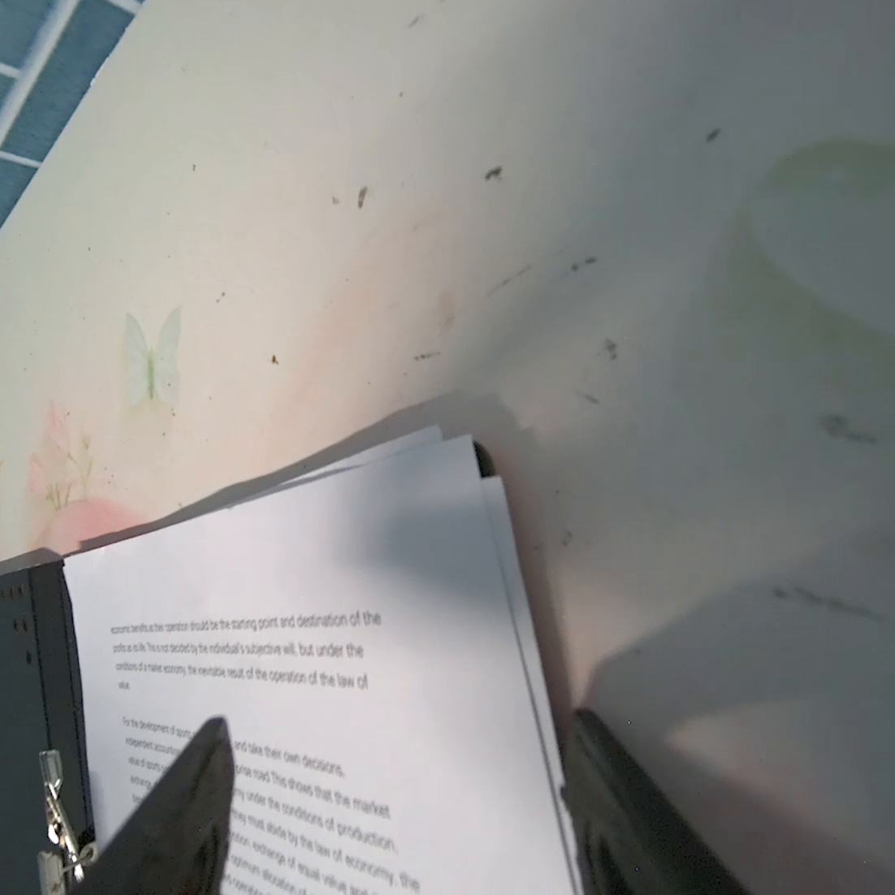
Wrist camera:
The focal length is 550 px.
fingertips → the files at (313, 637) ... 43 mm
